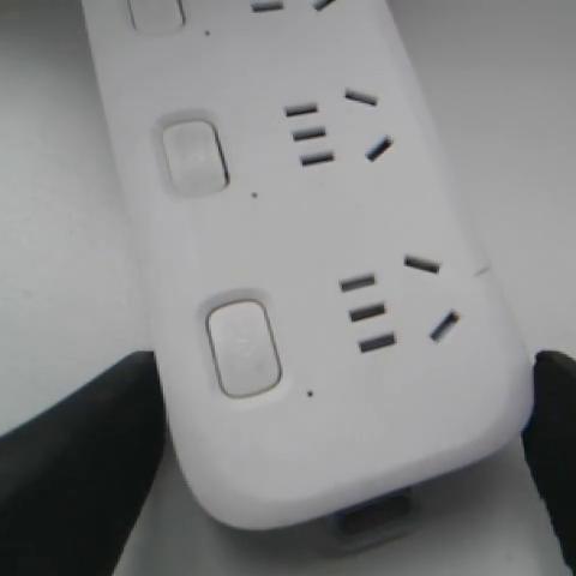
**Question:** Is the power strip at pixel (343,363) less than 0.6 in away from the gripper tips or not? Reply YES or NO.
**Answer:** NO

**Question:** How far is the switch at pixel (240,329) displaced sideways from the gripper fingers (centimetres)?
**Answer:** left: 1.9

